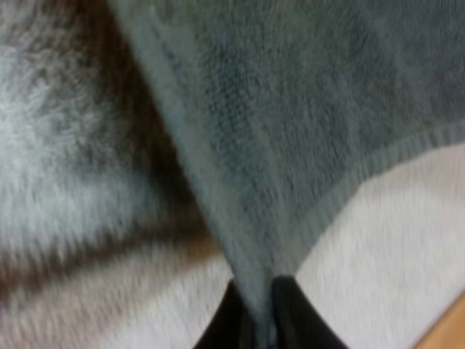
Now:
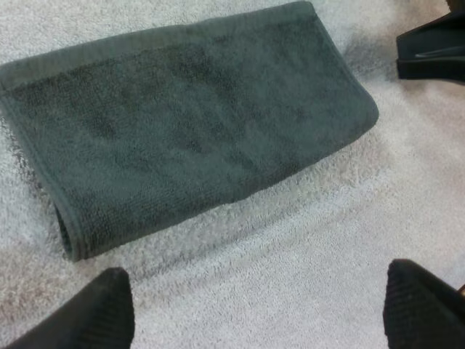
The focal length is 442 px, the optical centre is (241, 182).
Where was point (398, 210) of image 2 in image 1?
out of view
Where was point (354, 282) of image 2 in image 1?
[412, 217]
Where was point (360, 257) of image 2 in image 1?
[425, 183]
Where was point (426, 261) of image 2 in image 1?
out of view
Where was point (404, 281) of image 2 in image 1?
on the gripper
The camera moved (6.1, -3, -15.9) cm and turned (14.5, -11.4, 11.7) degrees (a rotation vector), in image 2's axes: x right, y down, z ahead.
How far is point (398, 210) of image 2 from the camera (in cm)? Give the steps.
In image 1: out of view, so can't triangulate
Depth: about 43.5 cm
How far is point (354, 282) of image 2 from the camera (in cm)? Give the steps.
In image 1: (412, 217)
Lens distortion: small
Corrected for the turn = (412, 217) rotated by (-14.5, 11.4, -11.7) degrees = (551, 292)
Shift in x = 551 - 354 = 197 px
Pixels from centre = 551 - 241 = 310 px
Depth = (focal length * move right - pixels from centre * move ahead) / shift = (442 * 6.1 - 310 * (-15.9)) / 197 = (2696.2 - (-4929)) / 197 = 7625.2 / 197 = 38.7 cm
